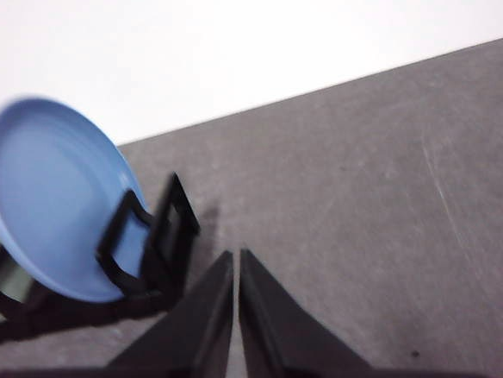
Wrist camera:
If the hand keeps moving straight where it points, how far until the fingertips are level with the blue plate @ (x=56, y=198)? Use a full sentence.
In the pointing direction, the distance still to close between the jaws and the blue plate @ (x=56, y=198) is 22.9 cm.
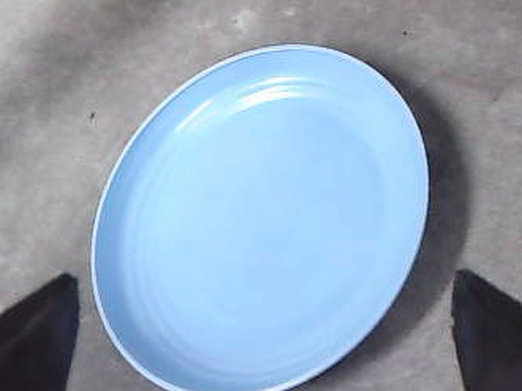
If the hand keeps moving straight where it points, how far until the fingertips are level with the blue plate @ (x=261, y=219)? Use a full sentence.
In the pointing direction, the distance still to close between the jaws and the blue plate @ (x=261, y=219) is 24.3 cm.
